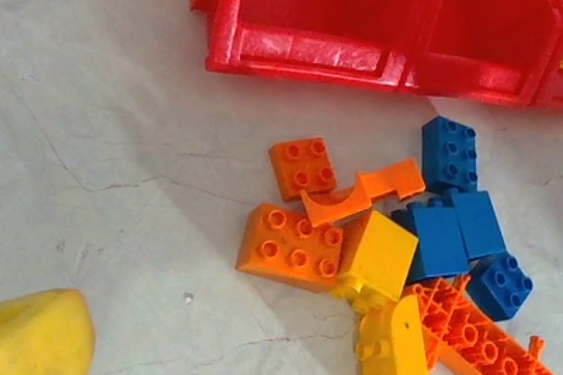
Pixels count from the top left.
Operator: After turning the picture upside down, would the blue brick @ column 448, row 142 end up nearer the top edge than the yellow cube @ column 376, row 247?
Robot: no
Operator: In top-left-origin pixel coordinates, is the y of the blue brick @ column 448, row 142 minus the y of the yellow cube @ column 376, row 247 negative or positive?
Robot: negative
